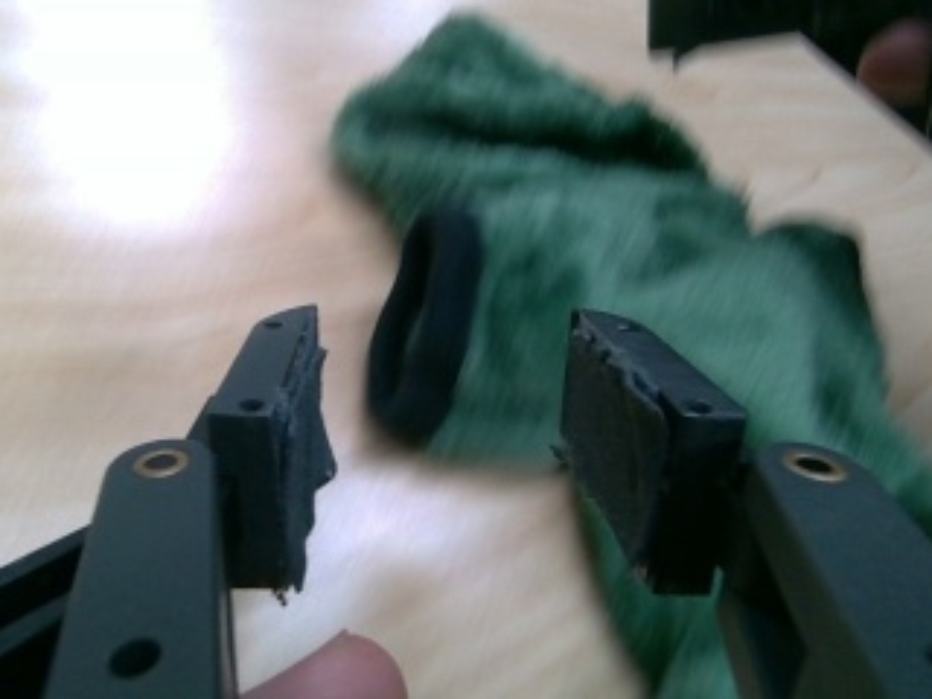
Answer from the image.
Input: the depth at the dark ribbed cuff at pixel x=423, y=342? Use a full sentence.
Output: In this image, the depth of the dark ribbed cuff at pixel x=423, y=342 is roughly 12.9 centimeters.
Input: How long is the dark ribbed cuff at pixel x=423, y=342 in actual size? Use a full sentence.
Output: Along its longest axis, the dark ribbed cuff at pixel x=423, y=342 measures 5.0 centimeters.
